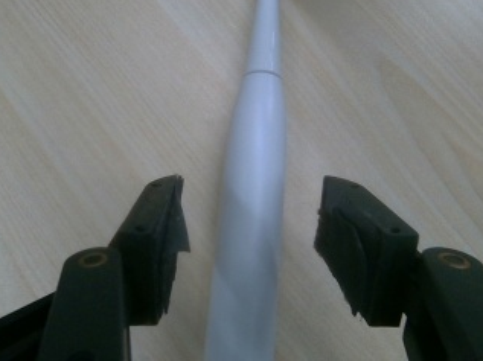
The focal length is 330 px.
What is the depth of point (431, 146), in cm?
15.0
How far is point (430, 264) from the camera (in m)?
0.064
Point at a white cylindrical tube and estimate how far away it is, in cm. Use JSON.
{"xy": [239, 340], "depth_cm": 12.0}
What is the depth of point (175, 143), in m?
0.147
